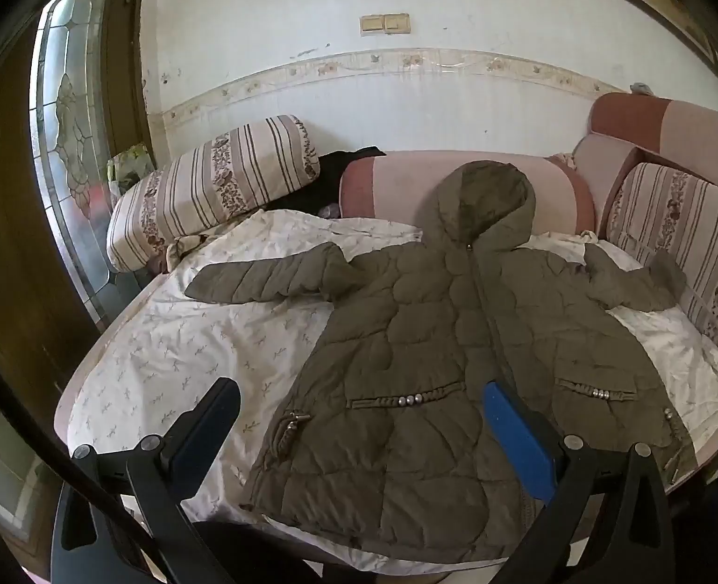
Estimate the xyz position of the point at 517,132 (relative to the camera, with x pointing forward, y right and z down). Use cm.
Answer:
(82.6, 58.2, -59.1)

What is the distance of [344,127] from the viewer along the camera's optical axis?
36.22 inches

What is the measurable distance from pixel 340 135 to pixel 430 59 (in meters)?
0.446

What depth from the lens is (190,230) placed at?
74.8cm

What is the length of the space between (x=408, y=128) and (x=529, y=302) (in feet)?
2.497

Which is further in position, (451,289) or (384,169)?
(384,169)

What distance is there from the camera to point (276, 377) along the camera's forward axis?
1.243 feet

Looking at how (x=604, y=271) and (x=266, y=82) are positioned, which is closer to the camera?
(x=604, y=271)

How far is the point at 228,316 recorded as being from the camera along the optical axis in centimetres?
50.7

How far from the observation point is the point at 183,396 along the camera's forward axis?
0.348 meters

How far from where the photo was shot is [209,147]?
0.789 m

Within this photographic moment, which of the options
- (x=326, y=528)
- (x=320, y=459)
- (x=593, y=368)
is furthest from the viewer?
(x=593, y=368)

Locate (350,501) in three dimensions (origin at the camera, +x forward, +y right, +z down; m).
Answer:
(0.209, -0.008, 0.188)

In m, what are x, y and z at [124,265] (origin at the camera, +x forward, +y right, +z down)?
(0.740, -0.797, -0.093)

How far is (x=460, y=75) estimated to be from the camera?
0.754 meters

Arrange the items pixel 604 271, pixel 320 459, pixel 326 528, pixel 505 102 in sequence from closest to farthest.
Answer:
pixel 326 528, pixel 320 459, pixel 604 271, pixel 505 102

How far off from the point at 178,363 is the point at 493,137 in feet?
3.729

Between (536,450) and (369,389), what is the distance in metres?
0.270

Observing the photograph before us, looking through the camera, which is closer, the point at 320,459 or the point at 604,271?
the point at 320,459

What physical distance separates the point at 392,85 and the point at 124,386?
1117mm

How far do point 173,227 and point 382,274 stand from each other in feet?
2.127

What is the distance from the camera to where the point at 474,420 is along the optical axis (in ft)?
0.873

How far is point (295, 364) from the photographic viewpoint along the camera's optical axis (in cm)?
39.9
